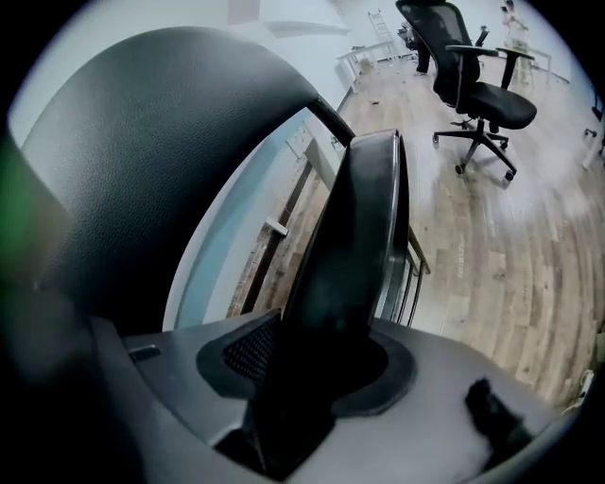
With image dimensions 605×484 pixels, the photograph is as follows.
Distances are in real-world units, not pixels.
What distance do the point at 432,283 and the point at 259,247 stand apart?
1.196 m

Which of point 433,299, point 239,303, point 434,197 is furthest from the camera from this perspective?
point 239,303

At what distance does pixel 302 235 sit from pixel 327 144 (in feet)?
3.014

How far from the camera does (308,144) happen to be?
0.250 metres

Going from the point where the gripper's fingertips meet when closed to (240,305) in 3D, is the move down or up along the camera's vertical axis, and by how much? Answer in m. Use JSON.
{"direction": "down", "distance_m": 0.496}

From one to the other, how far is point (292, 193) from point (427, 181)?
44.08 inches

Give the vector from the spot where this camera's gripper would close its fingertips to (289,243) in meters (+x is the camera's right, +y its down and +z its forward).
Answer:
(-0.120, -0.032, 1.129)

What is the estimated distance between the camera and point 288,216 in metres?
1.348

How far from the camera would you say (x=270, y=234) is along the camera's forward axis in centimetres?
123.7

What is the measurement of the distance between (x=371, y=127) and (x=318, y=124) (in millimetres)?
1593

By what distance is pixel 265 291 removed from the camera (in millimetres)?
1161

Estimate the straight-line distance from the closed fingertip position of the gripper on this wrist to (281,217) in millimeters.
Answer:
1242

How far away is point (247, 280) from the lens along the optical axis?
44.32 inches

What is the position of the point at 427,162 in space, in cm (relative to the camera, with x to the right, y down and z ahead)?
(88.6, -56.7, 75.9)

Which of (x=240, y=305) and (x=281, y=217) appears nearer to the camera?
(x=240, y=305)

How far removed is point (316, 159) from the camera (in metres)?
0.316

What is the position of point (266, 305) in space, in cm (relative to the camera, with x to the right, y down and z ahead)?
(-31.6, 53.5, 109.9)

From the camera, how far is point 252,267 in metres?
1.151

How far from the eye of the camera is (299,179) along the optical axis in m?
1.396

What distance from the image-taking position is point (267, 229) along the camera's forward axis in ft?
4.000

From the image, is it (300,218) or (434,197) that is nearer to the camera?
(434,197)

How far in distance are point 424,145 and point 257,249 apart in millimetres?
1643

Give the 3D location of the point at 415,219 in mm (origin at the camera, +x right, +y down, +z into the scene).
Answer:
(634, -121, 693)

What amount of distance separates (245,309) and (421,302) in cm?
123.9

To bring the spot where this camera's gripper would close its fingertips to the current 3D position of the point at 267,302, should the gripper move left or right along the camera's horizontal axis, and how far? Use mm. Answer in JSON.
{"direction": "left", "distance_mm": 292}

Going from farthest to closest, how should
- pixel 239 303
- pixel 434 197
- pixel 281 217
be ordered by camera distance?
pixel 281 217, pixel 239 303, pixel 434 197

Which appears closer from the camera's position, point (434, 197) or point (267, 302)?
point (434, 197)
